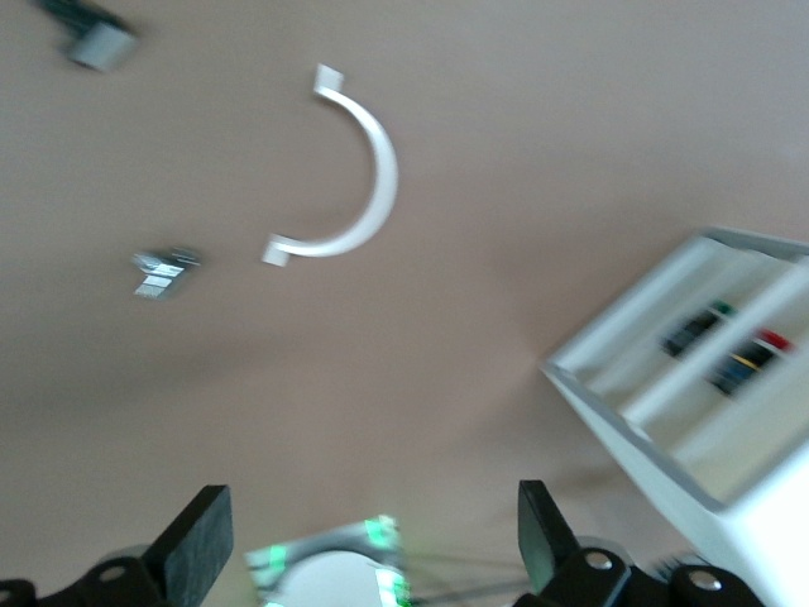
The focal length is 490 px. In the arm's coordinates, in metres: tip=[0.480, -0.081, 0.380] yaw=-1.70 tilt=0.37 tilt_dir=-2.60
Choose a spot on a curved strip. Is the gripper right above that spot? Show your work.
Curved strip: at (282, 247)
Spot straight below the gripper: (312, 239)
Gap right in the image ≈ -0.031 m
Gap up in the image ≈ -0.003 m
Image right, in the arm's axes = (cos(yaw), sin(yaw)) = (cos(-1.70), sin(-1.70)) = (-0.129, -0.992)
Image up, in the arm's axes = (-sin(yaw), cos(yaw)) = (0.992, -0.129)
Move = gap right × image right + gap up × image up = -0.031 × (-0.129, -0.992) + (-0.003) × (0.992, -0.129) = (0.001, 0.031) m
Target = tip + move = (0.480, -0.081) + (0.001, 0.031) = (0.481, -0.050) m
Distance to move = √(0.001² + 0.031²) = 0.031 m
Lined up (within 0.02 m)? 0.031 ≥ 0.02, so no
